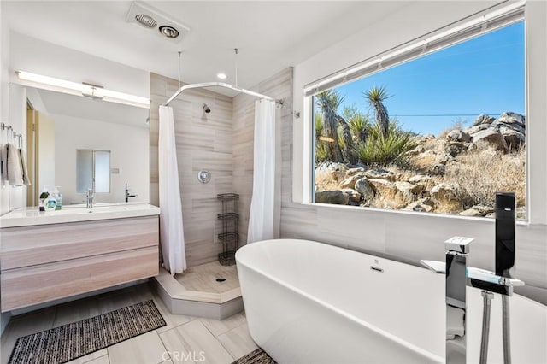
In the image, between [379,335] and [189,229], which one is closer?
[379,335]

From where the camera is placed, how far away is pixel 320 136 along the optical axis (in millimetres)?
2602

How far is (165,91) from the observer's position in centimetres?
290

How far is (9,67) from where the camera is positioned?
6.78 feet

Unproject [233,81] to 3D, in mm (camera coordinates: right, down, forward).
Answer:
(-519, -1310, 3021)

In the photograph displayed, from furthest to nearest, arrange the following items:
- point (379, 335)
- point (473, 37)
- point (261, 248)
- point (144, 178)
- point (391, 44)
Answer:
point (144, 178) → point (261, 248) → point (391, 44) → point (473, 37) → point (379, 335)

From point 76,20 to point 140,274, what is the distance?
7.46 feet

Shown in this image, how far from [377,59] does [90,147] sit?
9.65 ft

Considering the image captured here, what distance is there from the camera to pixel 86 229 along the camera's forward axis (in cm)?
201

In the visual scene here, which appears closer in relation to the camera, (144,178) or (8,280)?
(8,280)

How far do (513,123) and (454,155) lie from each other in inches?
13.8

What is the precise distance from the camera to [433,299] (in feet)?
4.83

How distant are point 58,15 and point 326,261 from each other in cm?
297

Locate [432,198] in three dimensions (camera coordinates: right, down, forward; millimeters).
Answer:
(1244, 130, 1807)

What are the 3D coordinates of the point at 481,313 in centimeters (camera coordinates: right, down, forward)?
(116, 73, 129)

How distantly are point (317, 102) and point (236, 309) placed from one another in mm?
2280

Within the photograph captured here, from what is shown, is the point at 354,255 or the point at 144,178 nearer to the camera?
the point at 354,255

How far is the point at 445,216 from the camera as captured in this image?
1580 millimetres

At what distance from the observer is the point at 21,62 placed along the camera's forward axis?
2.11 metres

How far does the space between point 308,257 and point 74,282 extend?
2021 mm

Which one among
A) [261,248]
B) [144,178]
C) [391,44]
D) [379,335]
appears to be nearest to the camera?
[379,335]

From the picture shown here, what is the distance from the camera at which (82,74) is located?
94.7 inches

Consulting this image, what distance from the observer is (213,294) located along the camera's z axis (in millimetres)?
2178
